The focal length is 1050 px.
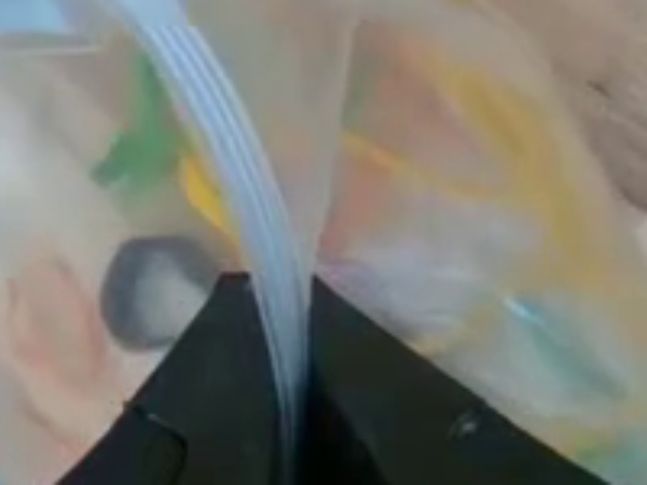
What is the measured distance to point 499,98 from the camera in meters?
0.291

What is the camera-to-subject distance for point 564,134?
285 millimetres

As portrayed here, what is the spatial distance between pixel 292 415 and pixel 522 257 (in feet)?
0.676

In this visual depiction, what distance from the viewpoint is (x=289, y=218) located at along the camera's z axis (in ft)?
0.309

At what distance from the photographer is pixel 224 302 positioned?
0.096 metres

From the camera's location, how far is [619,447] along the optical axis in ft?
0.911

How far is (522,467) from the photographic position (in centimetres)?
7.0

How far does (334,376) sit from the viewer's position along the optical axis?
83 millimetres

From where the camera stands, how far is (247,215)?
0.095 metres

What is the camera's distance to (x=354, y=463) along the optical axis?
2.99 inches

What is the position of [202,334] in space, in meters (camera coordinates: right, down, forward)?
(-0.010, 0.008, 0.088)

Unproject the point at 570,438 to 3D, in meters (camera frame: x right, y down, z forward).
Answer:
(0.060, 0.048, 0.279)

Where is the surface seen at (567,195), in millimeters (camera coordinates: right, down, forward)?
(62, -13, 284)
